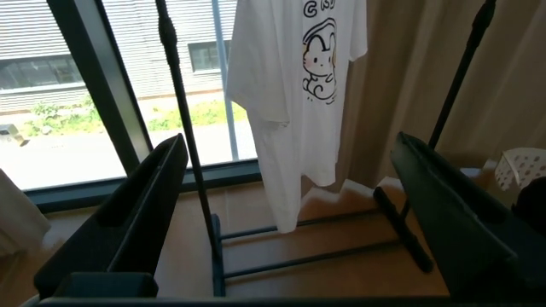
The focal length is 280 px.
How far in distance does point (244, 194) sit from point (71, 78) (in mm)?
1055

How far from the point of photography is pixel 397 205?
4.237ft

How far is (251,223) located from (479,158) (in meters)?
1.023

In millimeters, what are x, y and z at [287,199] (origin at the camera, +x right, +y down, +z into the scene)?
(42, 114, 682)

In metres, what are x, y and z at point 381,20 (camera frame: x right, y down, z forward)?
(0.344, -0.408, 0.856)

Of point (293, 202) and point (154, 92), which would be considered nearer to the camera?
point (293, 202)

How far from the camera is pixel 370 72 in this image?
95.6 centimetres

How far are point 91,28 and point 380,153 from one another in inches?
43.50

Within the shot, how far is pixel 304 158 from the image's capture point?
810 millimetres

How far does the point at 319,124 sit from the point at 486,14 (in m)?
0.457

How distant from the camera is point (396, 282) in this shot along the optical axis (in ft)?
3.299

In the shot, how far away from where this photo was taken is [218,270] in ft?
3.446

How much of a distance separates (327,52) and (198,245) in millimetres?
921

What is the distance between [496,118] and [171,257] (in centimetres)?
139.5

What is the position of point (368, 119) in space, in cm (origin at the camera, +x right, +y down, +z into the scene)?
(37.8, -12.7, 107.6)

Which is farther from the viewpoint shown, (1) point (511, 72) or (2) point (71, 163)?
(2) point (71, 163)

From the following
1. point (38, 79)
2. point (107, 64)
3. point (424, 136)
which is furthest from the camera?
point (38, 79)

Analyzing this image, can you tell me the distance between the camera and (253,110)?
50.1 centimetres

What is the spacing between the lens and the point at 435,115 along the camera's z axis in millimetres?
1077

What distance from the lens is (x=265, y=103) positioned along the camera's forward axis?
48.7 cm

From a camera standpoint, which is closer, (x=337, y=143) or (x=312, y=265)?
(x=337, y=143)

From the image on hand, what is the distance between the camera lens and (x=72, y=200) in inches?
51.07

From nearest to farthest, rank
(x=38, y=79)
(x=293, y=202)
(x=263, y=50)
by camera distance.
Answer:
(x=263, y=50) < (x=293, y=202) < (x=38, y=79)
